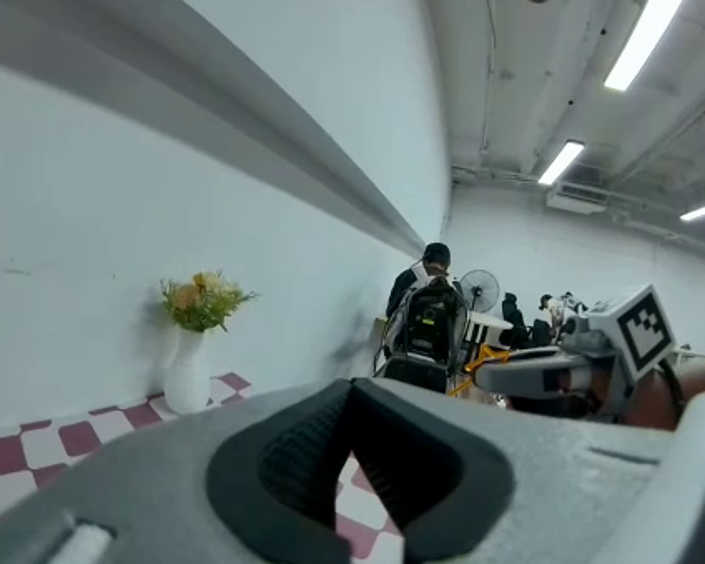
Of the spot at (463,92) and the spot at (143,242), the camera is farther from the spot at (463,92).
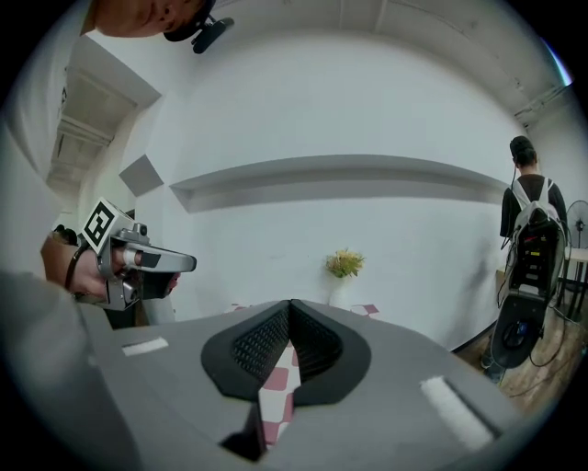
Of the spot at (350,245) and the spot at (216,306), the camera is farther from the spot at (216,306).
